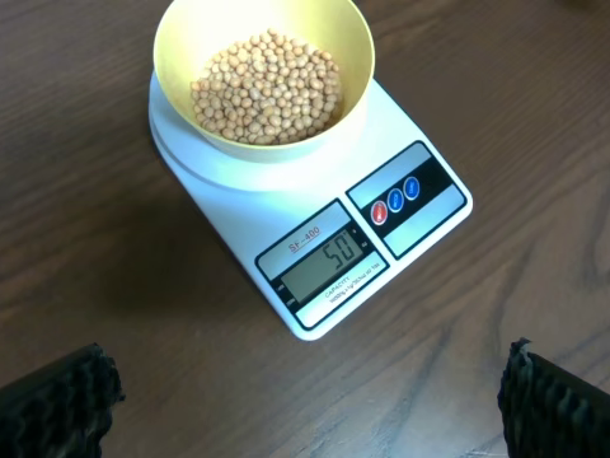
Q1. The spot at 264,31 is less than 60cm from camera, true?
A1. Yes.

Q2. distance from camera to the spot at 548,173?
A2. Around 30.4cm.

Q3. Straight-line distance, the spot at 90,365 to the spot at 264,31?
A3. Around 24.2cm.

